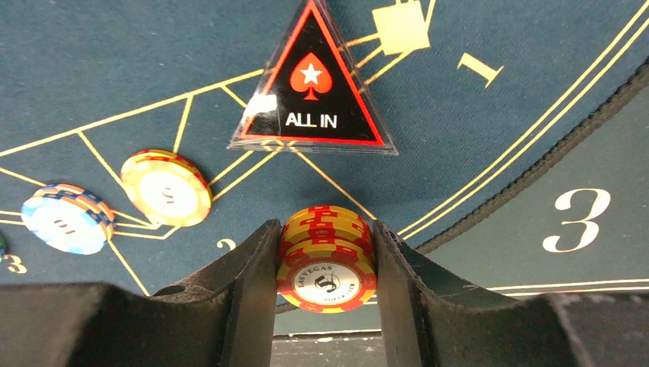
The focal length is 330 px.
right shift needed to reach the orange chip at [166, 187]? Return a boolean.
False
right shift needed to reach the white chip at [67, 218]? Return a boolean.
False
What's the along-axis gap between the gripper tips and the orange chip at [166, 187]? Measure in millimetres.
Approximately 23 millimetres.
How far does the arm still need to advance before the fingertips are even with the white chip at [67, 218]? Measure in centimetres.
Approximately 1.9 centimetres.
